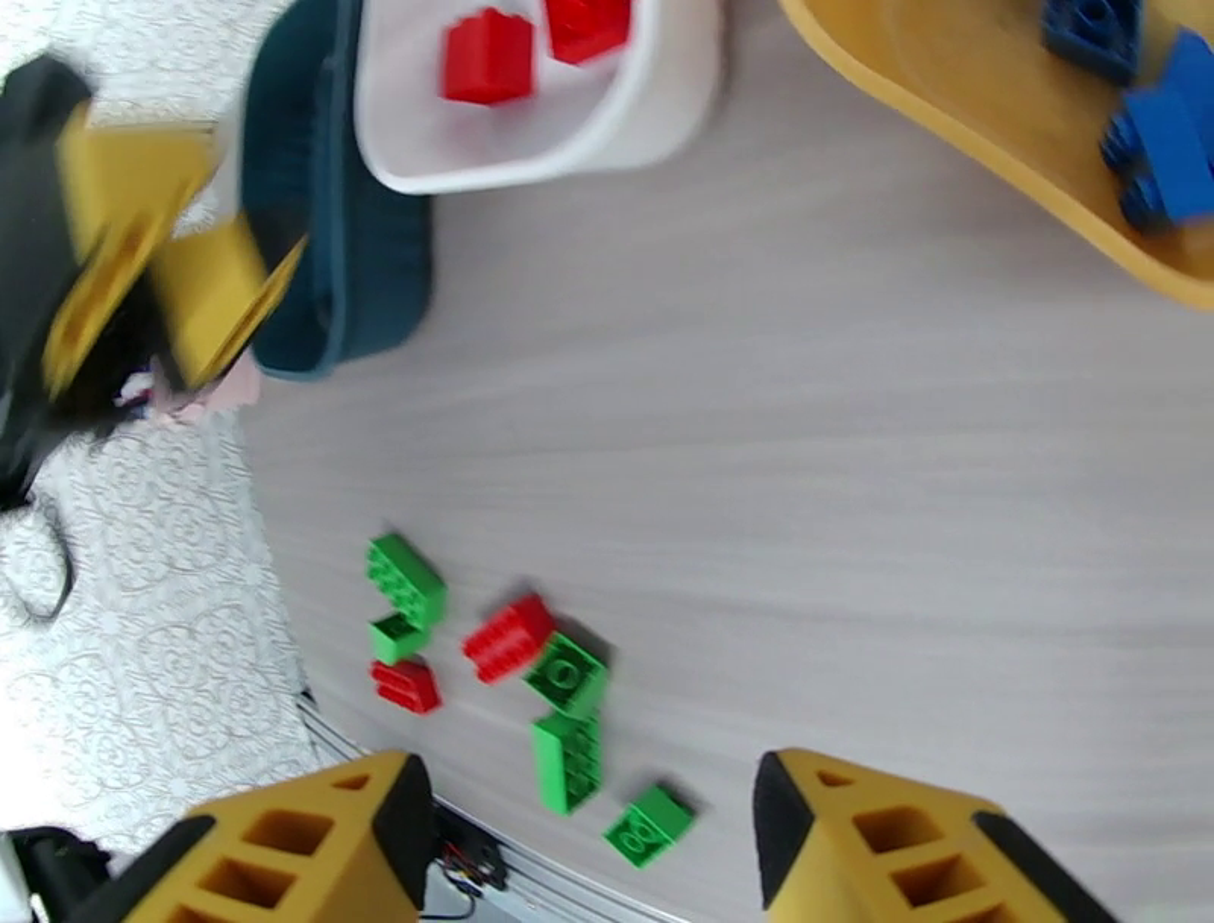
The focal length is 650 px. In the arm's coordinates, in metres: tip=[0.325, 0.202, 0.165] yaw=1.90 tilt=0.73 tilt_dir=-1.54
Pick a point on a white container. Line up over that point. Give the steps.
White container: at (625, 110)
Where the gripper would land: (901, 514)
Error right in the image ~ -0.068 m
Error up in the image ~ 0.125 m
Image right, in the arm's axes = (cos(yaw), sin(yaw)) = (cos(1.90), sin(1.90)) = (-0.323, 0.946)
Image up, in the arm's axes = (-sin(yaw), cos(yaw)) = (-0.946, -0.323)
Move = error right * image right + error up * image up = -0.068 * (-0.323, 0.946) + 0.125 * (-0.946, -0.323) = (-0.096, -0.105) m
Target = tip + move = (0.325, 0.202) + (-0.096, -0.105) = (0.229, 0.097) m
Length of the move = sqrt((-0.096)**2 + (-0.105)**2) = 0.142 m
Lined up before moving (within 0.02 m)? 0.142 >= 0.02, so no
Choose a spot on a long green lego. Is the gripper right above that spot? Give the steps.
Long green lego: at (566, 744)
Where the gripper would land: (901, 514)
Error right in the image ~ -0.142 m
Error up in the image ~ -0.155 m
Image right, in the arm's axes = (cos(yaw), sin(yaw)) = (cos(1.90), sin(1.90)) = (-0.323, 0.946)
Image up, in the arm's axes = (-sin(yaw), cos(yaw)) = (-0.946, -0.323)
Move = error right * image right + error up * image up = -0.142 * (-0.323, 0.946) + (-0.155) * (-0.946, -0.323) = (0.192, -0.084) m
Target = tip + move = (0.325, 0.202) + (0.192, -0.084) = (0.517, 0.118) m
Length of the move = sqrt(0.192**2 + (-0.084)**2) = 0.210 m
Lined up (within 0.02 m)? 0.210 >= 0.02, so no
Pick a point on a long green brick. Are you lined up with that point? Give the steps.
Long green brick: at (402, 574)
Where the gripper would land: (901, 514)
Error right in the image ~ -0.285 m
Error up in the image ~ -0.100 m
Image right, in the arm's axes = (cos(yaw), sin(yaw)) = (cos(1.90), sin(1.90)) = (-0.323, 0.946)
Image up, in the arm's axes = (-sin(yaw), cos(yaw)) = (-0.946, -0.323)
Move = error right * image right + error up * image up = -0.285 * (-0.323, 0.946) + (-0.100) * (-0.946, -0.323) = (0.187, -0.237) m
Target = tip + move = (0.325, 0.202) + (0.187, -0.237) = (0.512, -0.035) m
Length of the move = sqrt(0.187**2 + (-0.237)**2) = 0.302 m
Lined up (within 0.02 m)? 0.302 >= 0.02, so no
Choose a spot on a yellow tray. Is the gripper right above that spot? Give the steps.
Yellow tray: at (967, 69)
Where the gripper would land: (901, 514)
Error right in the image ~ 0.022 m
Error up in the image ~ 0.150 m
Image right, in the arm's axes = (cos(yaw), sin(yaw)) = (cos(1.90), sin(1.90)) = (-0.323, 0.946)
Image up, in the arm's axes = (-sin(yaw), cos(yaw)) = (-0.946, -0.323)
Move = error right * image right + error up * image up = 0.022 * (-0.323, 0.946) + 0.150 * (-0.946, -0.323) = (-0.149, -0.028) m
Target = tip + move = (0.325, 0.202) + (-0.149, -0.028) = (0.176, 0.174) m
Length of the move = sqrt((-0.149)**2 + (-0.028)**2) = 0.152 m
Lined up (within 0.02 m)? 0.152 >= 0.02, so no
